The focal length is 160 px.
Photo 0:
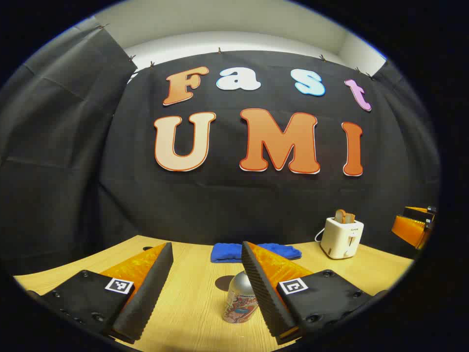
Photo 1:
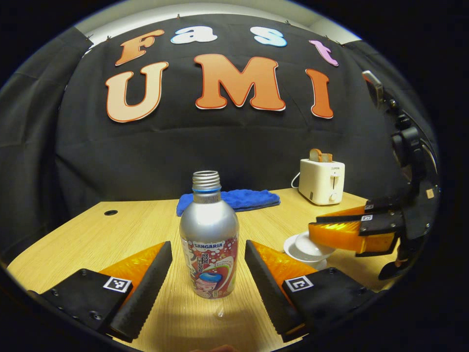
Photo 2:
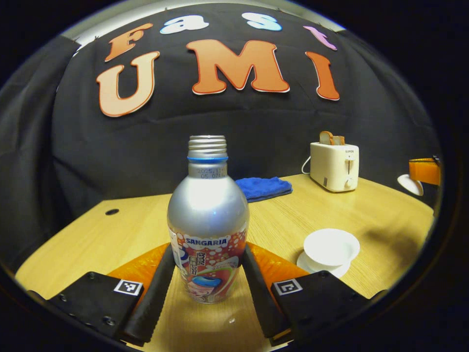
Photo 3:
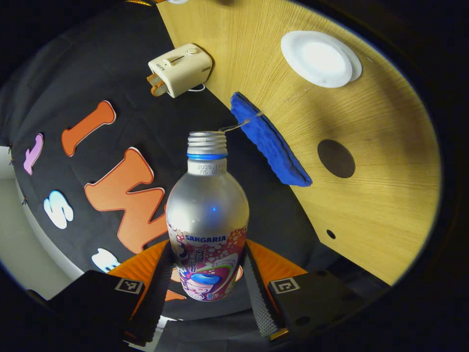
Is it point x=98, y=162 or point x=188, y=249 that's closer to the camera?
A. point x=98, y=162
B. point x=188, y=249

B

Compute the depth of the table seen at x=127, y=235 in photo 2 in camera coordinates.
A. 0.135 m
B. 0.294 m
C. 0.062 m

B

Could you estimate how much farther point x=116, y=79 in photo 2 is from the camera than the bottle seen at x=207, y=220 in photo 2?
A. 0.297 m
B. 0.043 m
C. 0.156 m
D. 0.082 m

A

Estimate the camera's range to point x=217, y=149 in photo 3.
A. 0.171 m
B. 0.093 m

B

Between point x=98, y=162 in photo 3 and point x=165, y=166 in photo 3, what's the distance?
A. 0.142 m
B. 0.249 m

A

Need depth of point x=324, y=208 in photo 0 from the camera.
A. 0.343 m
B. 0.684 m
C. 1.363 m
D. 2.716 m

B

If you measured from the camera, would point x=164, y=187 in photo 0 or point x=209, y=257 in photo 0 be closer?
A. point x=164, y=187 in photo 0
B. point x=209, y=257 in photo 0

B

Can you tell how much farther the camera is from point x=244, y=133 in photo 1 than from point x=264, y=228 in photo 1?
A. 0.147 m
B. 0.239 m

B

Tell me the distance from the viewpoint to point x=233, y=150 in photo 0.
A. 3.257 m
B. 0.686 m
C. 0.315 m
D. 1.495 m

B

